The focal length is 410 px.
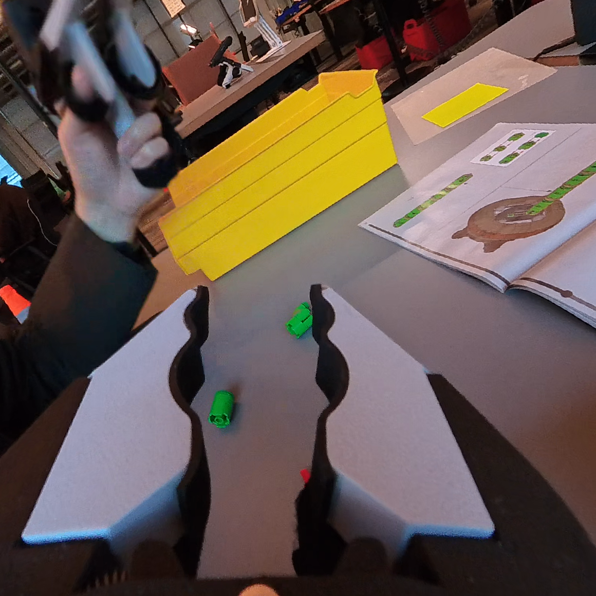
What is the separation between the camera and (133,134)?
0.34m

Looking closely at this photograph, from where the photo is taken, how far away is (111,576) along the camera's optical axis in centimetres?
6.0

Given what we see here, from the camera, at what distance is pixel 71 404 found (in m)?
0.08

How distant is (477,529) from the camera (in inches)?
2.49

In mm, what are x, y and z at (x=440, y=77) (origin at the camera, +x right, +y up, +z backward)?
(211, 334, -682)

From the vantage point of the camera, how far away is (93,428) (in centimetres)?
7.5

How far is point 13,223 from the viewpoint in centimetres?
287.5

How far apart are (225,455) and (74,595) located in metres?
0.24

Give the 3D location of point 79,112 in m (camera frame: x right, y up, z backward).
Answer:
(-0.167, 0.137, -0.308)

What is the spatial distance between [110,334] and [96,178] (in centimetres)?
14.7

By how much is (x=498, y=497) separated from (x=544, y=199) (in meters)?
0.30

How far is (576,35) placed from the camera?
1.611 ft

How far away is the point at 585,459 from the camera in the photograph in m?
0.18

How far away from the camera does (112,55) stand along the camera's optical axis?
30.6cm

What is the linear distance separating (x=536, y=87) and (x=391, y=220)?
22.8cm

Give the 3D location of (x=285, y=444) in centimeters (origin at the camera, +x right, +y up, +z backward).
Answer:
(-1.0, -9.4, -25.7)
